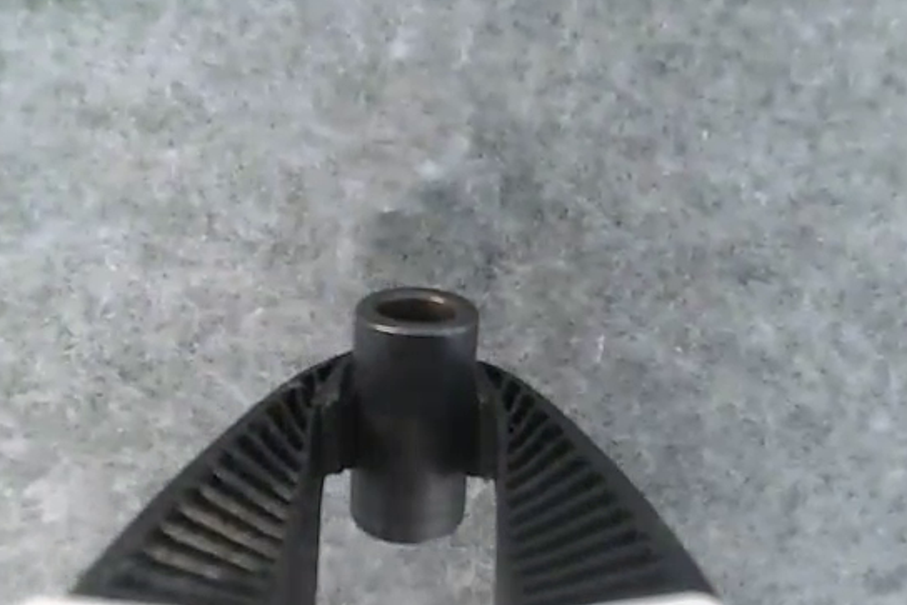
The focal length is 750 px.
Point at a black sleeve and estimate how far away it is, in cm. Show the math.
Location: (409, 425)
Endpoints: (409, 286), (419, 541)
Size in pixels = √((419 - 409)² + (541 - 286)²) = 255 px
Real size ≈ 4.0 cm
Depth = focal length × real size / size in pixels = 750 × 4.0 / 255 = 11.8 cm
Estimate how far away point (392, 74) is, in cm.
14.0
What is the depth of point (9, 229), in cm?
13.7
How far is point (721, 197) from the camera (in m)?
0.145
